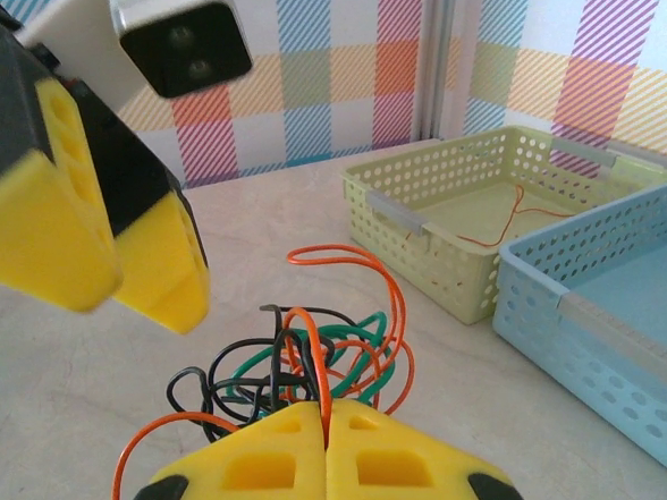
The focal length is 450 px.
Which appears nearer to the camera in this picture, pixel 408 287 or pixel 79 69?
pixel 79 69

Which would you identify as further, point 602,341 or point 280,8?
point 280,8

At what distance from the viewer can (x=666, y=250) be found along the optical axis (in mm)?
483

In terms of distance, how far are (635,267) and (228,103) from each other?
1.876 ft

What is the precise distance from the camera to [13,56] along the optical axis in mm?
109

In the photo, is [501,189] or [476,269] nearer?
[476,269]

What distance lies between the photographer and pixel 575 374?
31.7 centimetres

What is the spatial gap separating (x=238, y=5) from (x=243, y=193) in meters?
0.26

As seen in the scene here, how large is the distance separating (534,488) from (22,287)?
0.964ft

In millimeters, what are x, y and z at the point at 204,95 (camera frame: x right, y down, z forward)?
(-192, -229, 659)

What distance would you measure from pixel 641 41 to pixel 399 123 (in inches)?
15.84

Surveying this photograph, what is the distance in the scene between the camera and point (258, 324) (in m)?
0.40

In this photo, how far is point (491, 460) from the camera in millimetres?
287

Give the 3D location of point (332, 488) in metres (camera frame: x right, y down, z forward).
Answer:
(0.000, 0.033, 0.060)

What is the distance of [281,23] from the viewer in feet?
2.18

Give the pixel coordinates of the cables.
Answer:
(302, 354)

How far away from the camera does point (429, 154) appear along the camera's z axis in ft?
1.80

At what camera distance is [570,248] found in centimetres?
39.9
